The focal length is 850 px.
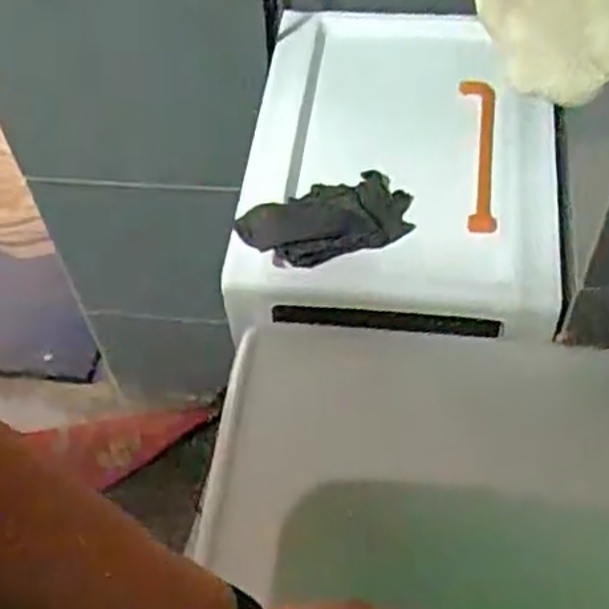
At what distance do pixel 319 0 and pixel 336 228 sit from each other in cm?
32.6

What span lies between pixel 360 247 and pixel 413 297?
0.198ft

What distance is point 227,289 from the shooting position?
658mm

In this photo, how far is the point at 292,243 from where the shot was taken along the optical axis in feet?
2.191

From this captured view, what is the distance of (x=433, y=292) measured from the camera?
660 millimetres

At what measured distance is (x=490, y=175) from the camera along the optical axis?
0.712 metres

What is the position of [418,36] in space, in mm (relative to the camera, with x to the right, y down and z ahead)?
(110, -257, 821)

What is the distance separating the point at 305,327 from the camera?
66.0 centimetres

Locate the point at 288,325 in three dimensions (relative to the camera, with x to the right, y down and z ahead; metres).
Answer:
(-0.012, 0.017, 0.664)

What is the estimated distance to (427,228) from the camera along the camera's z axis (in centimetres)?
68.5

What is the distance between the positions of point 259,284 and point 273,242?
0.125ft

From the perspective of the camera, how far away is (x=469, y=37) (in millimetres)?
801

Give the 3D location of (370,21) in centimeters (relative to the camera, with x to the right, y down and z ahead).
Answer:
(6.4, -27.2, 82.5)

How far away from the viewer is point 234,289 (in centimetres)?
65.8

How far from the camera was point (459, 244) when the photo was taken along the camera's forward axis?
0.674m
